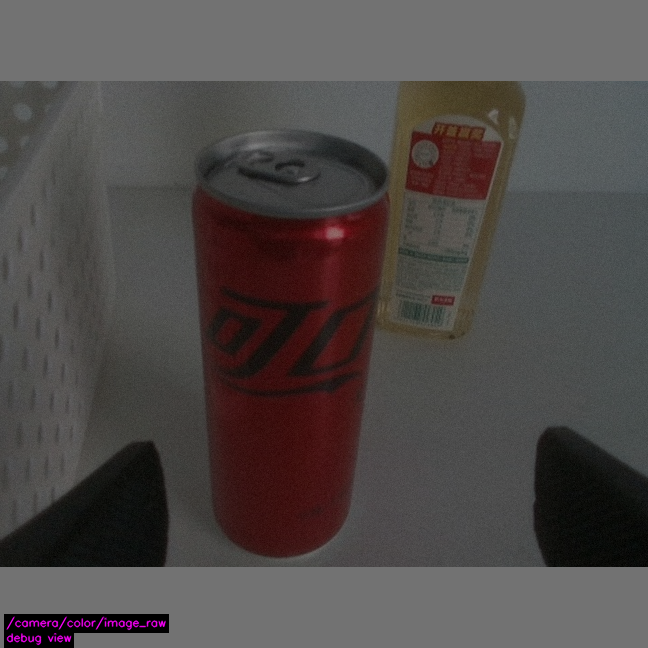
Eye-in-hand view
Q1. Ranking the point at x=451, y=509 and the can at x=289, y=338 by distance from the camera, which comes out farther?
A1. The point at x=451, y=509.

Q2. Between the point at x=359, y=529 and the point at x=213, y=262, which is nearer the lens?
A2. The point at x=213, y=262.

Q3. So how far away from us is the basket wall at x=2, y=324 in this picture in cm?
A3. 16.8 cm.

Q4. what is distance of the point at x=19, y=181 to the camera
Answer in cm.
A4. 17.5 cm.

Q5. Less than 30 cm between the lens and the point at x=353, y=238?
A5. Yes.

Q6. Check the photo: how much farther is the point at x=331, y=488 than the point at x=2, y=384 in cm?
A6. 4.8 cm.

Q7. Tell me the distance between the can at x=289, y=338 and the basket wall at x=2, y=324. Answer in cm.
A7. 7.8 cm.

